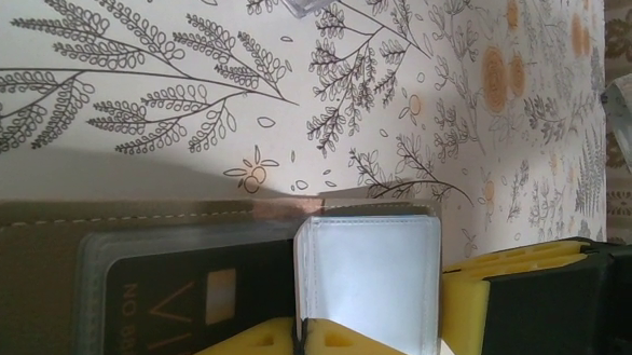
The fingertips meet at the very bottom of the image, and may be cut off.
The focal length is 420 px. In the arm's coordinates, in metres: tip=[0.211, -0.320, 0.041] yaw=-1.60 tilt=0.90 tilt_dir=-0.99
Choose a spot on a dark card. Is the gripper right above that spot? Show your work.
Dark card: pixel (163, 299)
Going straight down, the gripper lands at: (259, 327)
Gap right in the image ≈ -0.027 m
Gap up in the image ≈ 0.012 m
Image right, in the arm's axes = (cos(yaw), sin(yaw)) = (cos(-1.60), sin(-1.60)) = (-0.029, -1.000)
Image up, in the arm's axes = (-sin(yaw), cos(yaw)) = (1.000, -0.029)
Move = gap right · image right + gap up · image up = -0.027 · (-0.029, -1.000) + 0.012 · (1.000, -0.029) = (0.013, 0.027) m
New position = tip + move = (0.211, -0.320) + (0.013, 0.027) = (0.224, -0.293) m
Distance to move = √(0.013² + 0.027²) = 0.030 m
Lined up (within 0.02 m)? 0.030 ≥ 0.02, so no
